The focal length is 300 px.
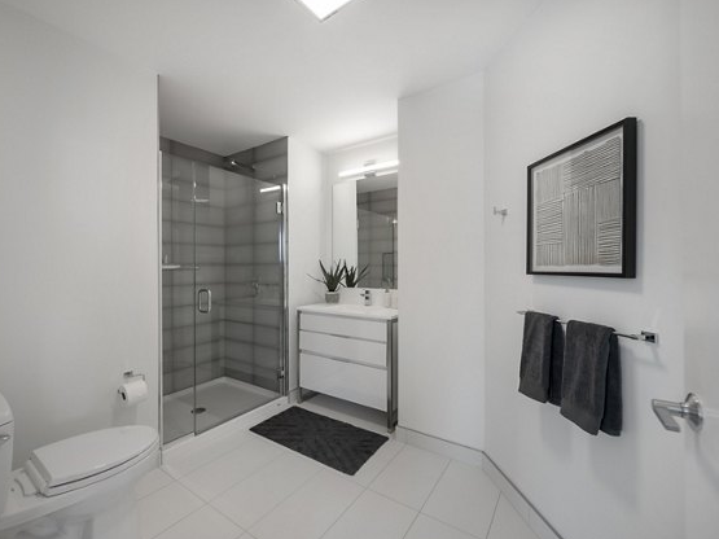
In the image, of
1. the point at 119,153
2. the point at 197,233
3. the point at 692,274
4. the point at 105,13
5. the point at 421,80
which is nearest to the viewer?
the point at 692,274

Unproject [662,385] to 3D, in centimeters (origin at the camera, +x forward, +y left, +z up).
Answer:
(95, -92, -35)

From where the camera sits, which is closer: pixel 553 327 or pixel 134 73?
pixel 553 327

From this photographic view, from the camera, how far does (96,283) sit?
1.61 metres

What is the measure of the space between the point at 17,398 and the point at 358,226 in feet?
8.06

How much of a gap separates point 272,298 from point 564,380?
92.7 inches

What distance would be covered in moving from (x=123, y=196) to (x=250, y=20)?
118 centimetres

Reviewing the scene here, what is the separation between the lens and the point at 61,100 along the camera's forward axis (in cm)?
150

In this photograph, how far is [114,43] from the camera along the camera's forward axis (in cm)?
161

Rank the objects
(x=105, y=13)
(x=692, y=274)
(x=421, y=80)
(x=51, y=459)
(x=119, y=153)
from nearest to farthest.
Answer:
(x=692, y=274) < (x=51, y=459) < (x=105, y=13) < (x=119, y=153) < (x=421, y=80)

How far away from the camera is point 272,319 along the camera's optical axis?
2.89 metres

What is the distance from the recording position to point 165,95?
6.93 ft

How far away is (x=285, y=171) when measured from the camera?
2862 mm

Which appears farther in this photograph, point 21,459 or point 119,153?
point 119,153

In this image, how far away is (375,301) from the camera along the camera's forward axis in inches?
113

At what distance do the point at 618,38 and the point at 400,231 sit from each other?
137cm

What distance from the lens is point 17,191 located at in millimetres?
1361

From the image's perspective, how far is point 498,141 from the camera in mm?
1775

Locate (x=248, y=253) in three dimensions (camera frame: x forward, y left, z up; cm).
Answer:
(291, 108, 15)

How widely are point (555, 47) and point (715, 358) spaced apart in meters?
1.41

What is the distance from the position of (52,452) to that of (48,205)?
44.5 inches

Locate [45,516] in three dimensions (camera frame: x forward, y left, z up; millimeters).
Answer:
(1082, 1160, -913)

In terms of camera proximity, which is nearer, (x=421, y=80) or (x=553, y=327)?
(x=553, y=327)
